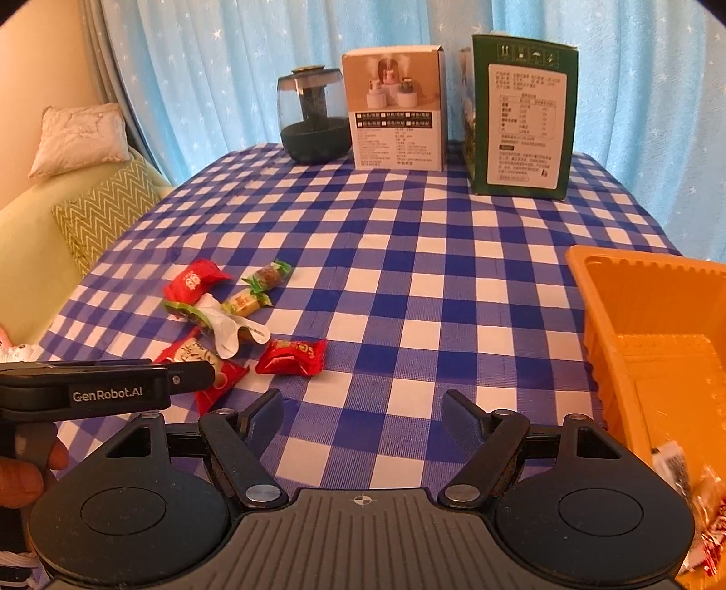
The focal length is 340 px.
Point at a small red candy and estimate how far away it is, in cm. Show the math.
Pixel: (283, 357)
Opposite edges: (260, 358), (323, 358)
Size in the image = 323 - 260 = 63 px
Real size ~ 4.4 cm
Distance = focal length * real size / size in the image = 340 * 4.4 / 63 = 23.7 cm
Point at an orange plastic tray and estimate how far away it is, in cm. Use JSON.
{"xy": [654, 310], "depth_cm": 19.8}
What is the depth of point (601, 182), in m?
0.407
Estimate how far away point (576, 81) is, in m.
0.256
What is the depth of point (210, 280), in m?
0.309
